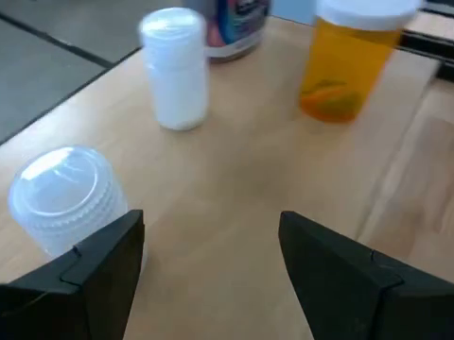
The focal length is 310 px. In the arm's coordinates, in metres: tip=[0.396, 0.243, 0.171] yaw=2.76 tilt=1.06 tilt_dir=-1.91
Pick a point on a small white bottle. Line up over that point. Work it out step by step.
Small white bottle: pixel (173, 80)
Spot straight below the gripper: (219, 265)
Gap right in the image ≈ -0.019 m
Gap up in the image ≈ 0.088 m
Image right, in the arm's axes = (cos(yaw), sin(yaw)) = (cos(2.76), sin(2.76)) = (-0.928, 0.372)
Image up, in the arm's axes = (-sin(yaw), cos(yaw)) = (-0.372, -0.928)
Move = gap right * image right + gap up * image up = -0.019 * (-0.928, 0.372) + 0.088 * (-0.372, -0.928) = (-0.015, -0.089) m
Goal = tip + move = (0.396, 0.243) + (-0.015, -0.089) = (0.381, 0.154) m
Distance to move = sqrt((-0.015)^2 + (-0.089)^2) = 0.090 m
Lined up already (within 0.02 m)? 0.090 >= 0.02, so no
